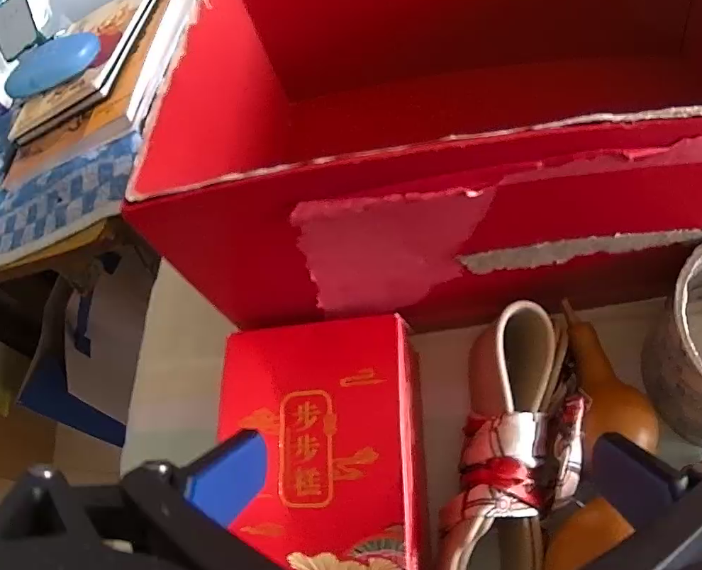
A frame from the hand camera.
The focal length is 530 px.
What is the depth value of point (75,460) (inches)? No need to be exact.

The camera sees point (75,460) at a depth of 47 inches.

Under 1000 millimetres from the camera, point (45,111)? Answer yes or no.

Yes

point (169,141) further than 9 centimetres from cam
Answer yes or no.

Yes

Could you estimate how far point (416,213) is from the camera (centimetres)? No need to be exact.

The depth of point (416,213) is 17 centimetres.

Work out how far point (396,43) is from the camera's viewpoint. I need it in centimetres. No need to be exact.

Point (396,43) is at a depth of 32 centimetres.

